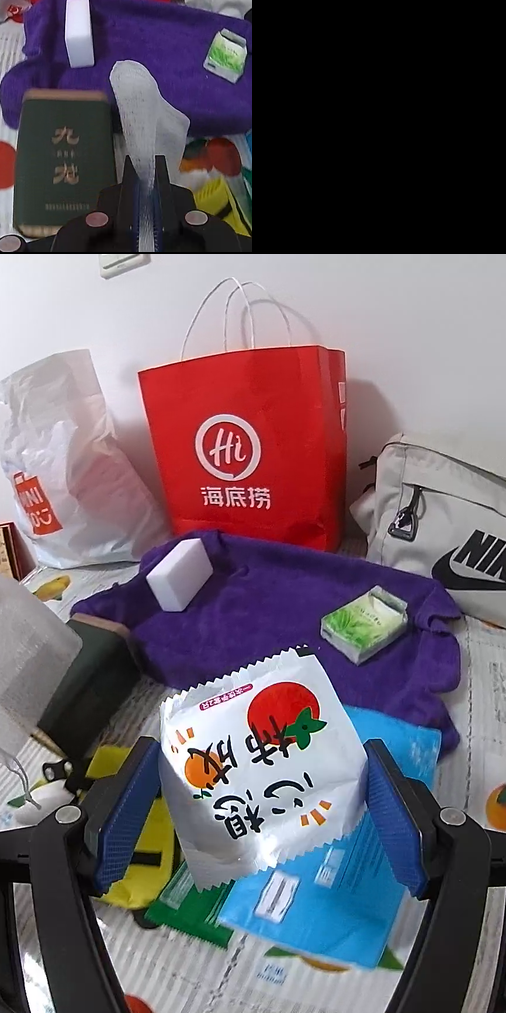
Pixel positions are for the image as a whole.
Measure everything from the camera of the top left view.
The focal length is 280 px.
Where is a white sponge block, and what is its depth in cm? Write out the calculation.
Position in the image: (79, 31)
Endpoints: (64, 33), (92, 31)
Apparent size = √((92 - 64)² + (33 - 31)²) = 28 px
Physical size ≈ 3.2 cm
Depth = focal length · physical size / apparent size = 280 · 3.2 / 28 = 32.0 cm
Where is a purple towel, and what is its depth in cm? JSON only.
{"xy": [147, 48], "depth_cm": 39.3}
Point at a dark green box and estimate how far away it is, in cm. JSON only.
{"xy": [64, 158], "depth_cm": 20.0}
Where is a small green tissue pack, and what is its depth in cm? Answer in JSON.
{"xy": [227, 56], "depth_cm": 38.9}
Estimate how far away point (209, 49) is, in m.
0.393
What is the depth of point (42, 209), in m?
0.173
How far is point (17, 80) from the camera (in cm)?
25.0
